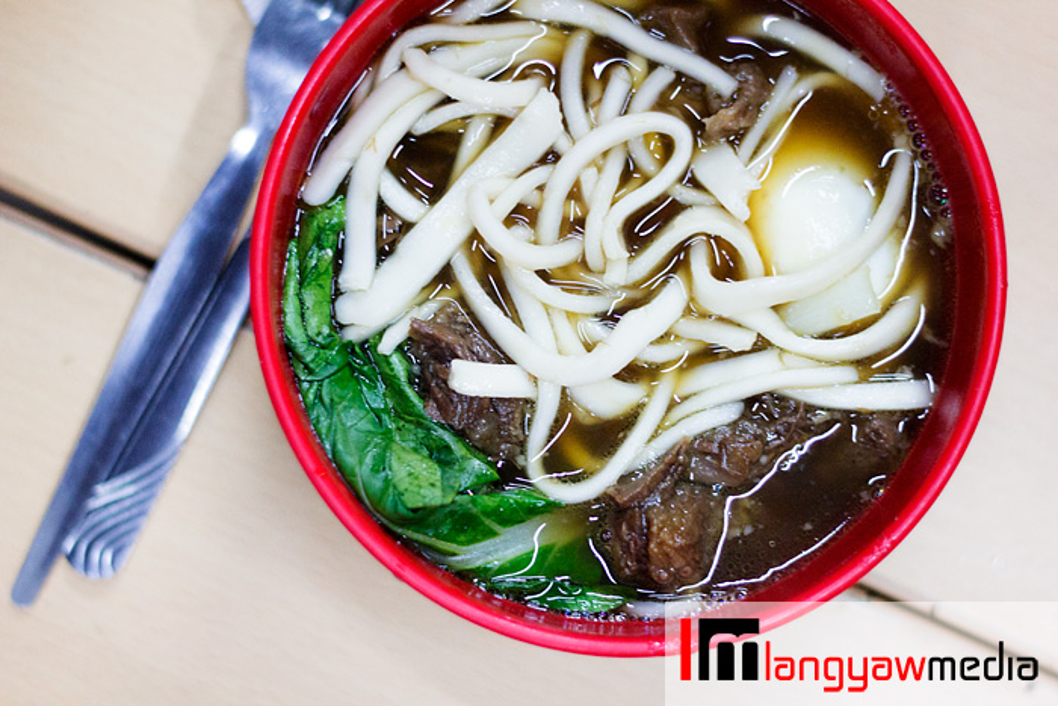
Tell me the distance from the viewpoint to the braised beef piece at pixel (x=688, y=499). Answer in cm. Leave out the unit. Answer: 28.5
What is the direct line distance between the braised beef piece at pixel (x=688, y=499) and the thick white noodle at pixel (x=449, y=219) (cm)? Leave out the unit. Answer: 8.8
Is the spot at (x=496, y=356) out past 10 cm from the camera? Answer: Yes
Next, the distance between the leafy green vegetable at pixel (x=425, y=454) and the fork handle at pixel (x=148, y=346). Answer in cm. Leave out the unit. Answer: 7.9
If I drew a straight line from the spot at (x=496, y=356) to the spot at (x=943, y=331), how long would it be (cm)? Leave out the unit. Answer: 10.8
What's the range from the camera to the thick white noodle at pixel (x=449, y=219) (cm)? Leave out the unit. Answer: 27.8
Report the depth value at the fork handle at pixel (x=148, y=346). Answer in cm. Leave out the unit. Answer: 29.8
Depth estimate for the leafy green vegetable at pixel (x=425, y=454), please. Answer in cm. Leave out the unit. Answer: 27.6
